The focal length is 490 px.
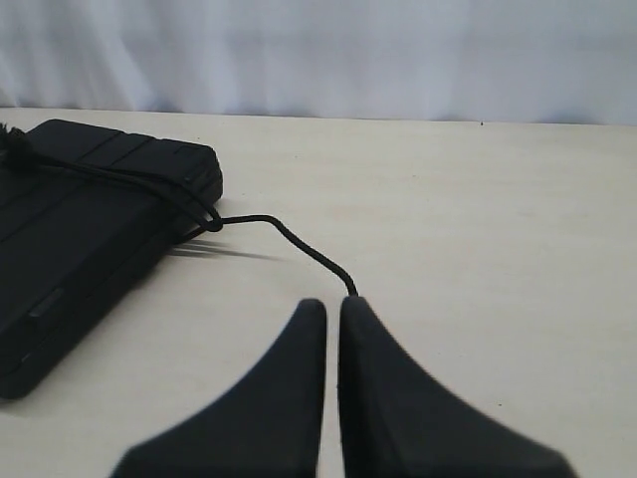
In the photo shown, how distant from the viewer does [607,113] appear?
686 mm

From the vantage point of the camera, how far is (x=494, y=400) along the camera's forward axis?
0.317m

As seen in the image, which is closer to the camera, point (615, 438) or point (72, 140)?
point (615, 438)

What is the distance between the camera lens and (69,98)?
29.87 inches

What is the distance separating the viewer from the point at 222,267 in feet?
1.418

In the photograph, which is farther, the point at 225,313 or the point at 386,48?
the point at 386,48

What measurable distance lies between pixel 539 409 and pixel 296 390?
0.959 ft

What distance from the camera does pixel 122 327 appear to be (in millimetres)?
374

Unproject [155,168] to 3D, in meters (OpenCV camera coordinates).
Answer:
(-0.148, -0.046, 0.452)

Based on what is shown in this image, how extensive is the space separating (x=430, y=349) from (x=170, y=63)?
1.840ft

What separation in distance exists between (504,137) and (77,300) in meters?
0.549

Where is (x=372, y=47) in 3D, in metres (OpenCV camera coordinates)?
(0.075, -0.233, 0.667)

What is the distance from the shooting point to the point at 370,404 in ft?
0.232

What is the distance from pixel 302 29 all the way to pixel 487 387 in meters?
0.516

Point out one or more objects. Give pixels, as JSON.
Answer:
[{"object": "cord", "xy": [299, 240]}]

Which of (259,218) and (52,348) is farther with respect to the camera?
(259,218)

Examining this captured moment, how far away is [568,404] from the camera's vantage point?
0.315 meters

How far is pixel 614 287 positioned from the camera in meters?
0.409
